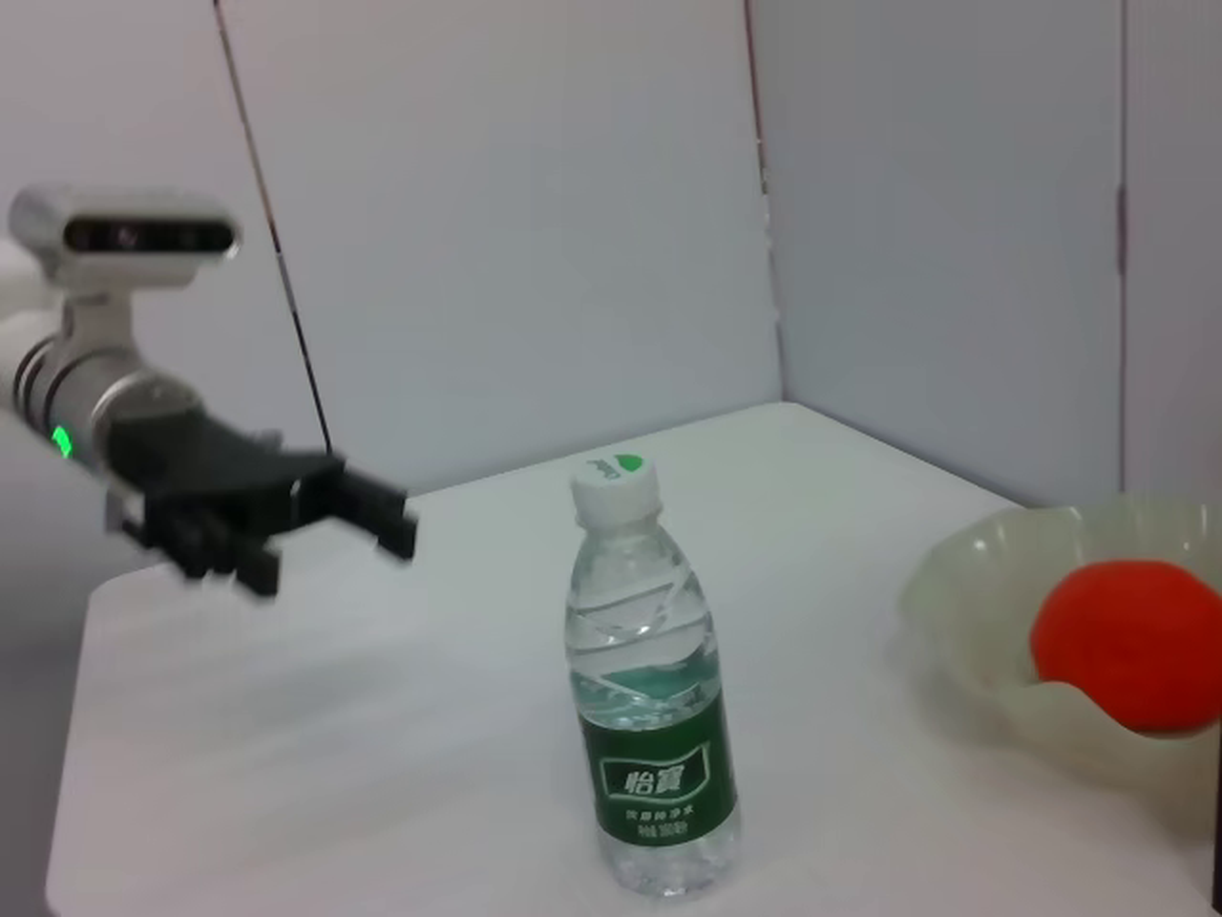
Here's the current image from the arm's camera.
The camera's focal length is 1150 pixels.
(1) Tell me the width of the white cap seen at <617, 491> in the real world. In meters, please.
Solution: roughly 0.031 m
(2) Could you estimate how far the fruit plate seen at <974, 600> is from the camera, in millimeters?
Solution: roughly 599 mm
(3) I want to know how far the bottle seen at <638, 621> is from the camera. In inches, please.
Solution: roughly 16.9 in
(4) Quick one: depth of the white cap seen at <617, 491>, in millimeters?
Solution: roughly 419 mm
